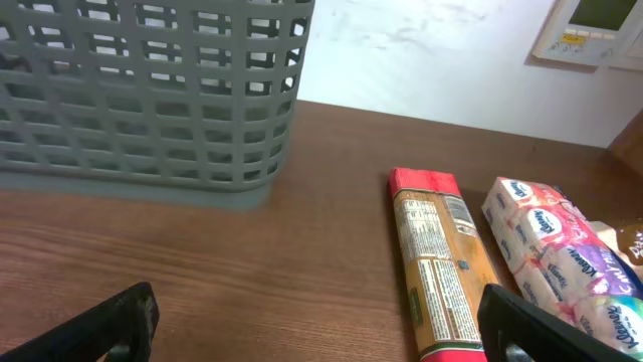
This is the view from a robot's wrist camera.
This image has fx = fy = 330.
Q1. hmm, the pink-and-white tissue pack... left of my hand or right?
A1. right

Q2. Along the direction of approach, how far does the pink-and-white tissue pack lie ahead of the tips? (in centimeters) Digits only.
A2. 13.6

